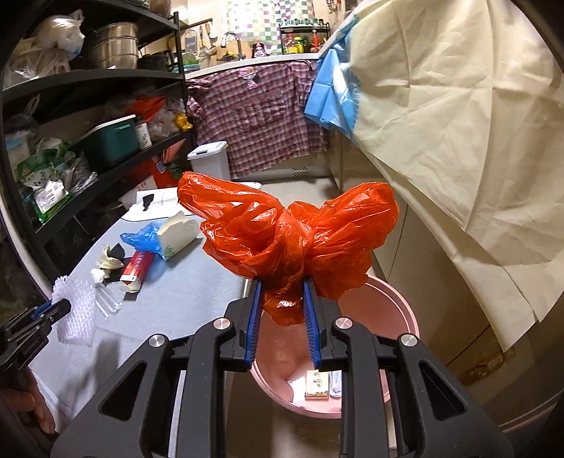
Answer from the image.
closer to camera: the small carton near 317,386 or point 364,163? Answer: The small carton near 317,386
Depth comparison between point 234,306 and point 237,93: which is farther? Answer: Point 237,93
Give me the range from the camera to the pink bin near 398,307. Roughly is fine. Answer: 12 inches
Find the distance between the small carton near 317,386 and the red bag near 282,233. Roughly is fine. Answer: 18 inches
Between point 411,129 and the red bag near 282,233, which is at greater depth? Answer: Point 411,129
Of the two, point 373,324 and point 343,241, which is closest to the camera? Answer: Point 343,241
